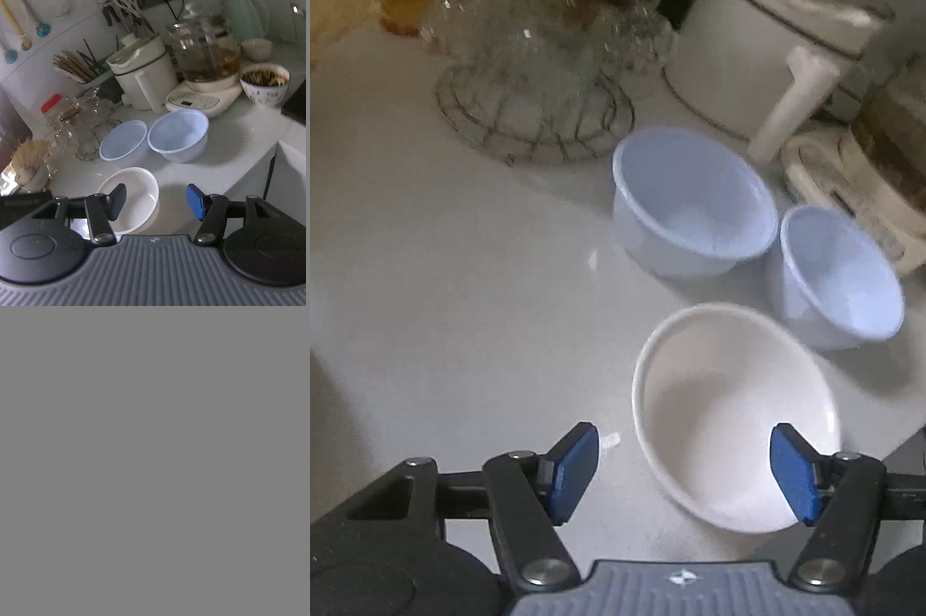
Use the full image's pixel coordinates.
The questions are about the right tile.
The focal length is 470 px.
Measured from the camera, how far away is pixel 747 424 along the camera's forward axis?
0.258 metres

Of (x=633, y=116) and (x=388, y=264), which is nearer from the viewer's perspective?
(x=388, y=264)

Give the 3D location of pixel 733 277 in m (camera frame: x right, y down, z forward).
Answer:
(0.083, -0.022, 0.332)

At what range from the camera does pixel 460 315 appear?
249 mm

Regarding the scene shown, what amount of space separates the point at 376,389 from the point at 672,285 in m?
0.194

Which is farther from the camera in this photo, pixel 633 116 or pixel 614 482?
pixel 633 116

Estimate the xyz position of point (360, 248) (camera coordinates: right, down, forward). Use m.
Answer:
(-0.154, -0.036, 0.247)

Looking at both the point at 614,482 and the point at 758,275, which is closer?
the point at 614,482

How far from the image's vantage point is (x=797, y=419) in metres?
0.245

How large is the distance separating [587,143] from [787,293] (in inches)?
7.44

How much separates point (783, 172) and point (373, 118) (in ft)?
1.202

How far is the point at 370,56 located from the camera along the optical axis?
335 millimetres

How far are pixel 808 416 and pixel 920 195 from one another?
0.910 feet

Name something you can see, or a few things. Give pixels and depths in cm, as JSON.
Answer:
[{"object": "smaller blue bowl", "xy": [842, 279], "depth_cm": 36.3}, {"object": "larger blue bowl", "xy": [693, 208], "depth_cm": 34.6}, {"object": "white desk", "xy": [437, 308], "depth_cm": 24.6}, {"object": "white jug appliance", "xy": [768, 45], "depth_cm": 34.4}, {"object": "white bowl", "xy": [730, 413], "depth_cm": 25.9}]

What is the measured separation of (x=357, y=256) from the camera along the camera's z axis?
0.245 metres

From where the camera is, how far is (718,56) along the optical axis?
0.379m

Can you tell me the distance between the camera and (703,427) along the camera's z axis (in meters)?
0.250

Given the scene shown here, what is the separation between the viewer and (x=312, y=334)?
212 millimetres
